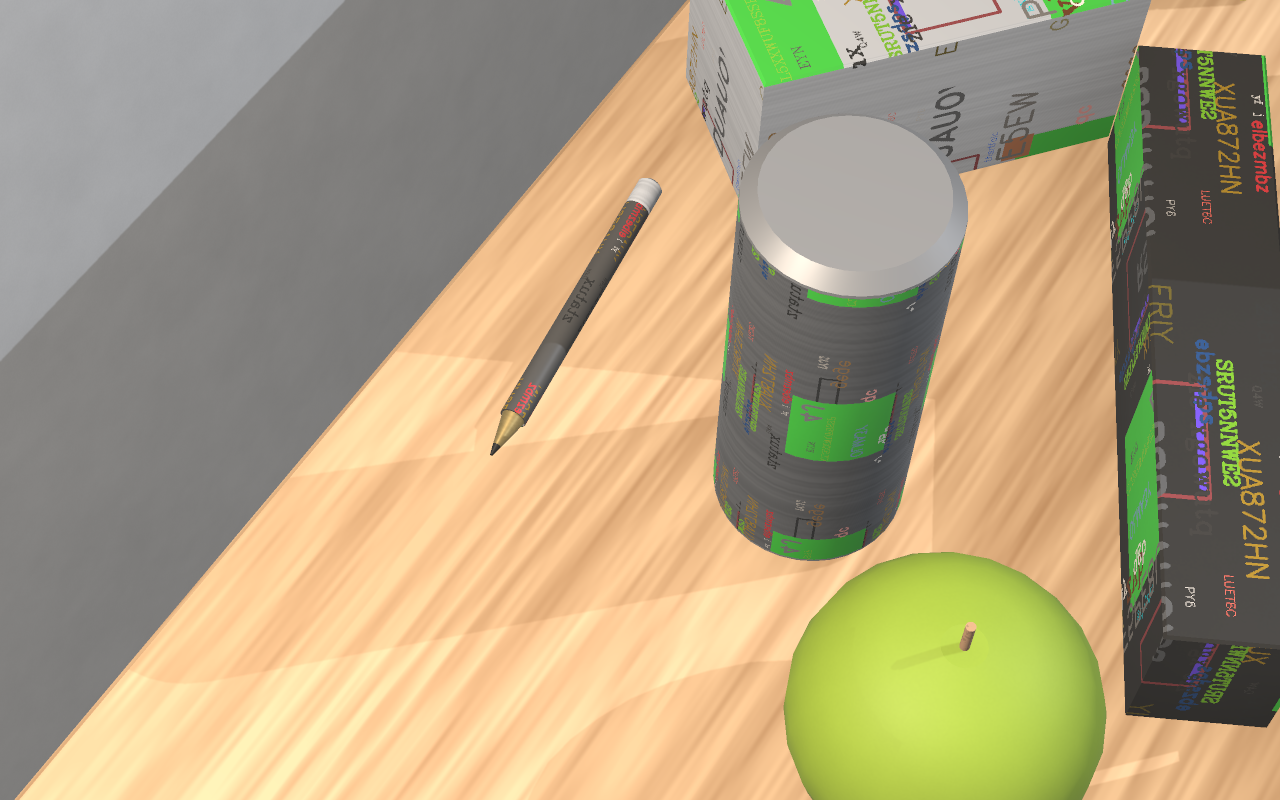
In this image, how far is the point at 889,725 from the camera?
506mm

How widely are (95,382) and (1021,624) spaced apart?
649 mm

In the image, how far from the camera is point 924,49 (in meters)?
0.617

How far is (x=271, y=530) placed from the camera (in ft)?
1.984

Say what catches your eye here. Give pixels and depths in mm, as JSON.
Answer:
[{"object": "pen", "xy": [576, 311], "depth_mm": 636}]

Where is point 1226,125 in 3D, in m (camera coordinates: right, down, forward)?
(0.168, -0.079, 0.627)

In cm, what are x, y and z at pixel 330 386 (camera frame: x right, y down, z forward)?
(-18.4, -0.8, 130.1)

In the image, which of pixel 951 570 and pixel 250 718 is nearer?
pixel 951 570

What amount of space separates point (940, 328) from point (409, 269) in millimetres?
821

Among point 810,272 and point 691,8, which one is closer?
point 810,272

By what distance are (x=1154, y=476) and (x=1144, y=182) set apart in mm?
95

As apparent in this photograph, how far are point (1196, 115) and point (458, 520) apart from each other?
0.240m

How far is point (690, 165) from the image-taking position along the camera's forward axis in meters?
0.676

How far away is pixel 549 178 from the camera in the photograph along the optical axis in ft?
2.204

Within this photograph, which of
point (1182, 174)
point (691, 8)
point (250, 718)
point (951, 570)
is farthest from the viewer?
point (691, 8)

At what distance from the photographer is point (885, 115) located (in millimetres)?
637

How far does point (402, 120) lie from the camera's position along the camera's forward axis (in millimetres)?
1214

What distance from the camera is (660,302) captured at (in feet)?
2.126
